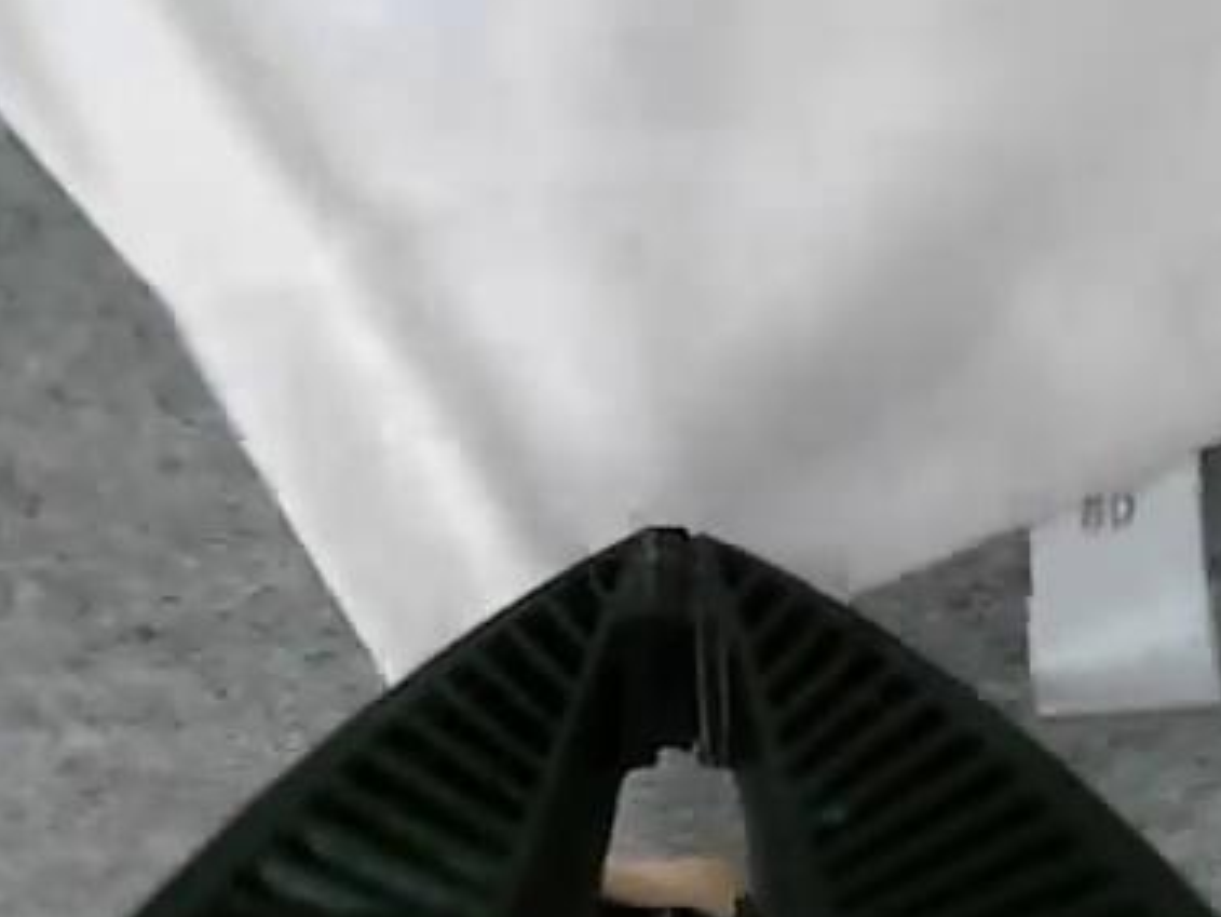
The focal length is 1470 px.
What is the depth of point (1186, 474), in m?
0.156
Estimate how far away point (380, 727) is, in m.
0.101
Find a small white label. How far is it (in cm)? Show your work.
Position in the image: (1122, 597)
Edge pixels: (1032, 597), (1206, 580)
Span in the image = √((1206 − 1032)² + (597 − 580)²) = 175 px
Real span ≈ 2.0 cm
Distance = focal length × real span ÷ span in the image = 1470 × 2.0 ÷ 175 = 16.8 cm
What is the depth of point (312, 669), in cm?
18.7
